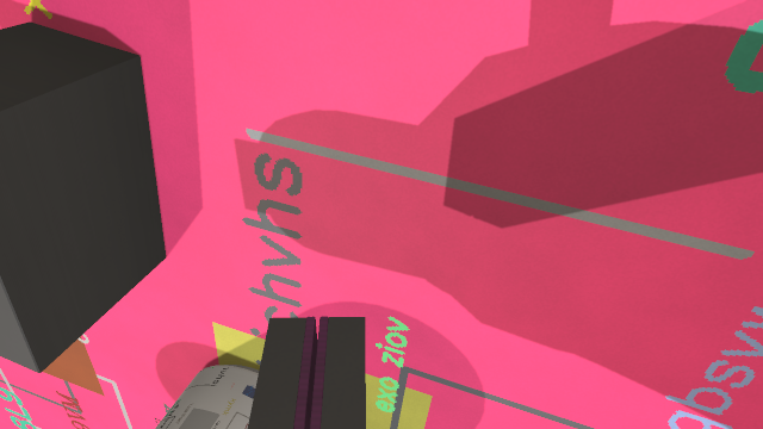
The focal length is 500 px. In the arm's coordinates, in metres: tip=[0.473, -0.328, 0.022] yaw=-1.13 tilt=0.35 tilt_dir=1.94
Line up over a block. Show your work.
Block: at (70, 188)
Where the gripper would land: (384, 234)
Offset right in the picture ~ -0.080 m
Offset up in the picture ~ 0.019 m
Picture right, in the arm's axes = (cos(yaw), sin(yaw)) = (cos(-1.13), sin(-1.13)) = (0.427, -0.904)
Picture up, in the arm's axes = (-sin(yaw), cos(yaw)) = (0.904, 0.427)
Move = offset right * picture right + offset up * picture up = -0.080 * (0.427, -0.904) + 0.019 * (0.904, 0.427) = (-0.017, 0.080) m
Target = tip + move = (0.473, -0.328) + (-0.017, 0.080) = (0.456, -0.248) m
Length of the move = sqrt((-0.017)**2 + 0.080**2) = 0.082 m
Lined up before moving (within 0.02 m)? 0.082 >= 0.02, so no
